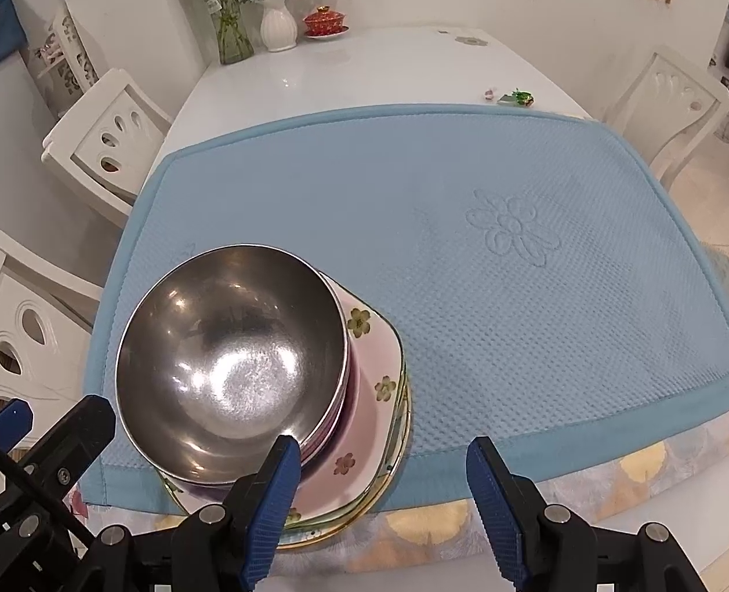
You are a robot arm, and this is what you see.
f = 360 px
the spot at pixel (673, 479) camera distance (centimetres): 19.4
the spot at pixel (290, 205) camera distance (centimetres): 37.6
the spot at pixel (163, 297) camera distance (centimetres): 16.8
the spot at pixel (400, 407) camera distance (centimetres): 21.3
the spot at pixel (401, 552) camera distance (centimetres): 19.8
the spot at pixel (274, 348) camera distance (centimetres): 17.8
